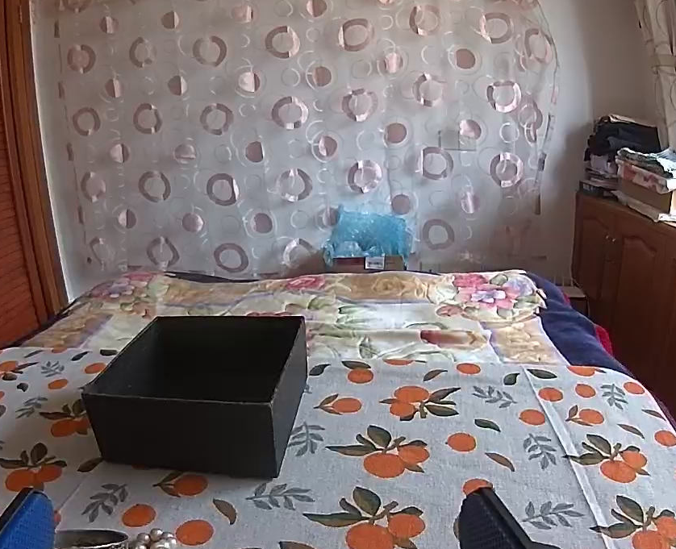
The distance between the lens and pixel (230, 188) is two hundred nineteen centimetres.
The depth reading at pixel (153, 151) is two hundred fourteen centimetres.
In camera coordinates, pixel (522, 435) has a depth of thirty-two centimetres.
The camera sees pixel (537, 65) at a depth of one hundred ninety-eight centimetres.
